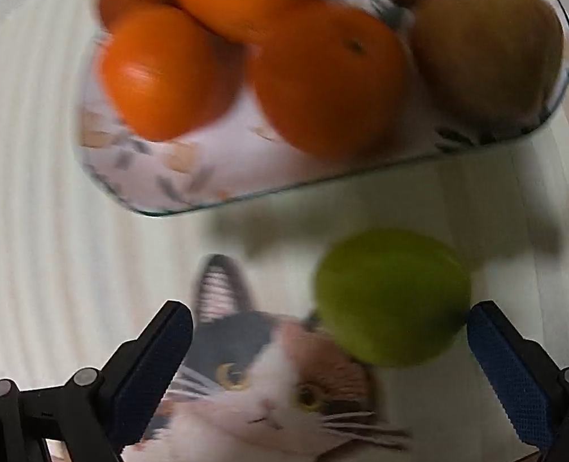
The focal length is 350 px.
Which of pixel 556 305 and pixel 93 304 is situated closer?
pixel 556 305

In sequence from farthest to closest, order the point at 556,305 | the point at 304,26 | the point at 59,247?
the point at 59,247 > the point at 556,305 > the point at 304,26

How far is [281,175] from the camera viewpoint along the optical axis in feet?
0.497

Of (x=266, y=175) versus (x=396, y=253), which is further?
(x=266, y=175)

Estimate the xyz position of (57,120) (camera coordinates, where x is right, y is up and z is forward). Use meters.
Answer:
(-0.180, 0.080, 0.218)

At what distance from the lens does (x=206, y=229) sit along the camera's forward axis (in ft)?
0.592

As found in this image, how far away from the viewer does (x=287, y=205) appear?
17.0 cm

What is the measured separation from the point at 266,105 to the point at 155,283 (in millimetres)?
121

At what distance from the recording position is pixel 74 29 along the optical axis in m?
0.224

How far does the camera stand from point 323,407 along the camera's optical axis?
162mm

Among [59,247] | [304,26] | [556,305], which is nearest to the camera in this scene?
[304,26]

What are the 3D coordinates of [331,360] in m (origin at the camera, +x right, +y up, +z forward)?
(0.022, -0.064, 0.162)

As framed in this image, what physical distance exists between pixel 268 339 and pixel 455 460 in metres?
0.124

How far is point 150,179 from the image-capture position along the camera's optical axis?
0.172m

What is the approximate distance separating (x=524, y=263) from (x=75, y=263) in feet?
0.874

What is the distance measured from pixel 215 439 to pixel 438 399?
126 millimetres

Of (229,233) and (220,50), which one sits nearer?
(220,50)

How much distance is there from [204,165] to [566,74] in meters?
0.187

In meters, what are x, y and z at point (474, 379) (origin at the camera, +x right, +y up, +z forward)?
(0.092, -0.078, 0.144)

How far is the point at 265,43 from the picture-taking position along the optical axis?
115 mm

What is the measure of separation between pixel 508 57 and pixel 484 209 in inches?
3.19

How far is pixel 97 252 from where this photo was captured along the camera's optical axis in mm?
199

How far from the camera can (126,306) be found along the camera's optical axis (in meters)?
0.192
